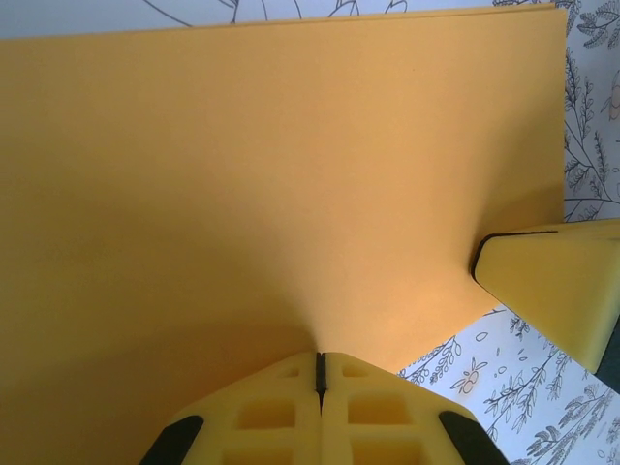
The sheet @ x=271, y=174 and point x=408, y=282: which is further from the camera?
=> point x=408, y=282
Which sits further from the lens, point x=582, y=406 or point x=279, y=199?
=> point x=582, y=406
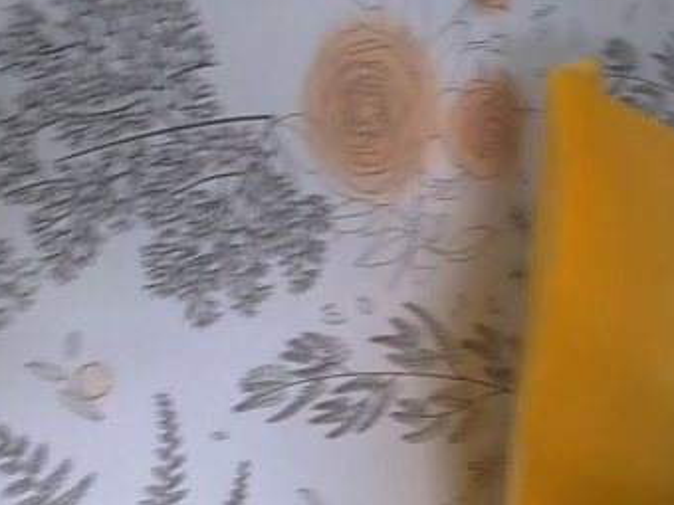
Point x=119, y=401 and the paper plane @ x=657, y=325: which is further from the camera?
=> paper plane @ x=657, y=325
Which sits further from the lens, point x=100, y=286 or point x=296, y=135?
=> point x=296, y=135
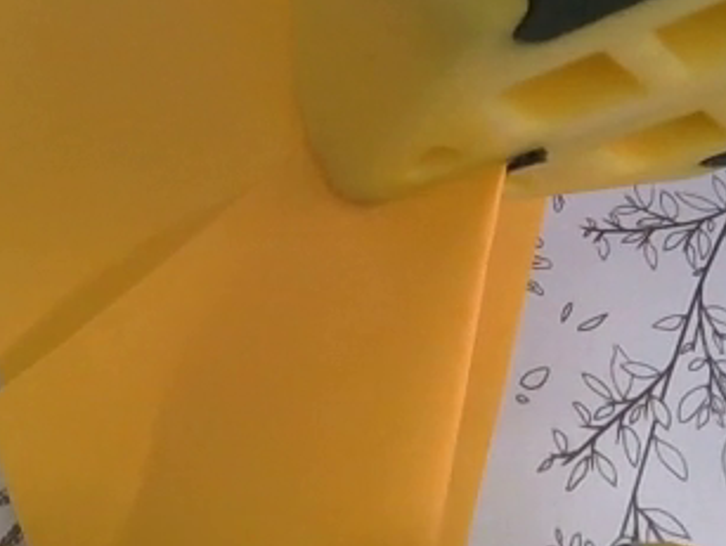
Point x=568, y=209 and point x=95, y=469: which is further from the camera?
=> point x=568, y=209
Which sits further from the lens, point x=722, y=294 or point x=457, y=528?
=> point x=722, y=294
